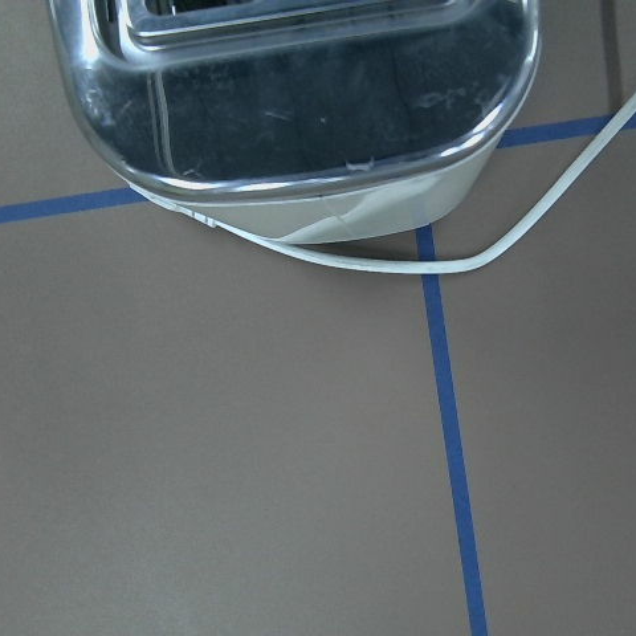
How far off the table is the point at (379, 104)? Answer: roughly 18.4 centimetres
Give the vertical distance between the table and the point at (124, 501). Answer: roughly 0.0 centimetres
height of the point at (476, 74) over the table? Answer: roughly 18.3 centimetres
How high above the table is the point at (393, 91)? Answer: roughly 18.4 centimetres
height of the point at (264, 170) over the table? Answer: roughly 18.3 centimetres
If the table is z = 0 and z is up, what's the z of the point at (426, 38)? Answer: roughly 18.3 centimetres
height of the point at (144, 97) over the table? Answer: roughly 18.3 centimetres
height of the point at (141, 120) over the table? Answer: roughly 18.3 centimetres
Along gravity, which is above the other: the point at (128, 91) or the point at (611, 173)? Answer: the point at (128, 91)
